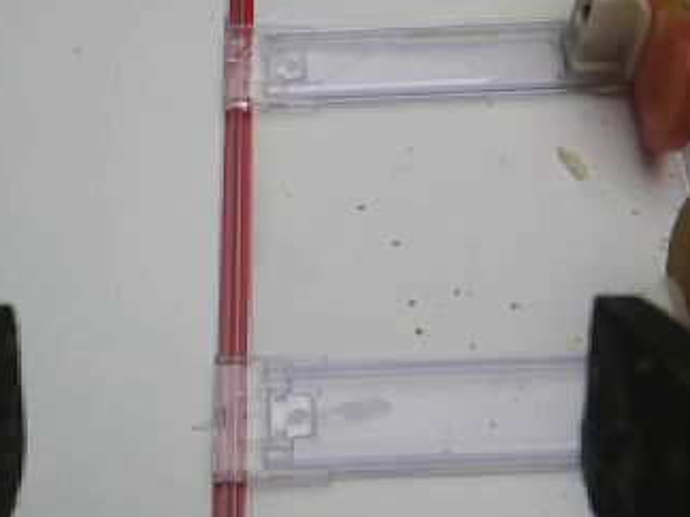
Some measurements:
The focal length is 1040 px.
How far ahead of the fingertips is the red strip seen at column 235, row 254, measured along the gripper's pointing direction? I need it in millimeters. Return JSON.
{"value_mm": 221}

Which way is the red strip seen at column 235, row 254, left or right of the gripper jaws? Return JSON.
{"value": "left"}

